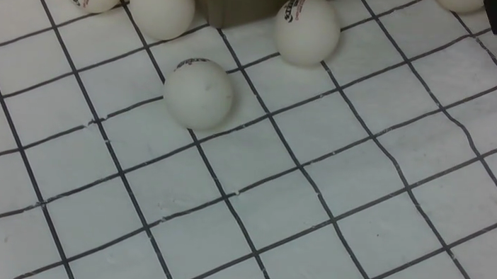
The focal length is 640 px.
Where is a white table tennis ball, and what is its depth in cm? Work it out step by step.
Position in the image: (197, 85)
Edge pixels: (176, 119), (223, 68)
Span in the image = √((223 − 176)² + (119 − 68)²) = 69 px
Actual span ≈ 3.9 cm
Depth = focal length × actual span / span in the image = 640 × 3.9 / 69 = 36.2 cm
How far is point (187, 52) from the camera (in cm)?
40.6
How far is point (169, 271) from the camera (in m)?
0.344
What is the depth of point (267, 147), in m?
0.376
